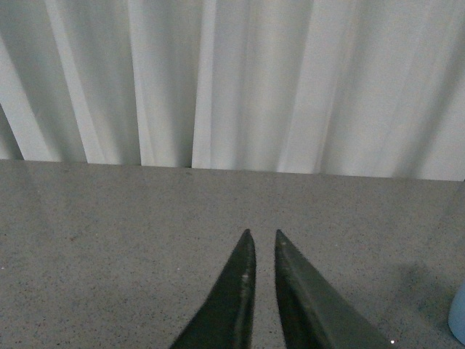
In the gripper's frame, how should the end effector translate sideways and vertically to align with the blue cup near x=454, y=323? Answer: right 26.5 cm, then down 26.3 cm
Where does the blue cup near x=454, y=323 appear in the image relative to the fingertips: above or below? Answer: below
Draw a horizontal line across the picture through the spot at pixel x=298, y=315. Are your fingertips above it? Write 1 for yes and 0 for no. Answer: 1
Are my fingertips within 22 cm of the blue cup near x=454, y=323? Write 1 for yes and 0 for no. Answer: 0
